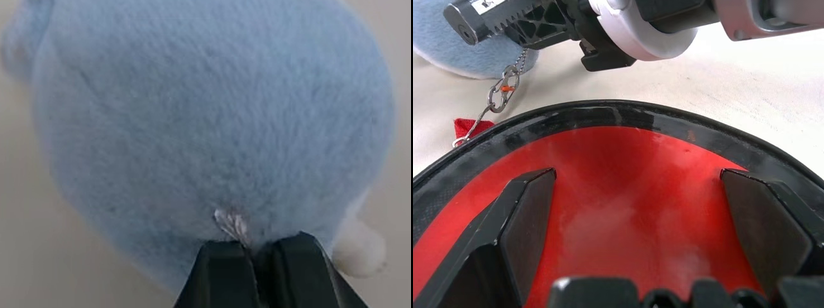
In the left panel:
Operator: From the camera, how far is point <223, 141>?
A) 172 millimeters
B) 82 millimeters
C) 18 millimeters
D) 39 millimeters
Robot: B
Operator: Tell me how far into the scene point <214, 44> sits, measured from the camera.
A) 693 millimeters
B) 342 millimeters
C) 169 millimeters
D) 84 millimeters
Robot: D
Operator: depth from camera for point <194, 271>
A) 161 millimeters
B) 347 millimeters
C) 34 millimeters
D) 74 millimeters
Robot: D
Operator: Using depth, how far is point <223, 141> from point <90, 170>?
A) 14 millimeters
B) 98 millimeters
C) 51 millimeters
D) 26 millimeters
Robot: D
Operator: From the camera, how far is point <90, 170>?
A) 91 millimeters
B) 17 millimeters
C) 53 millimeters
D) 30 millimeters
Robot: A
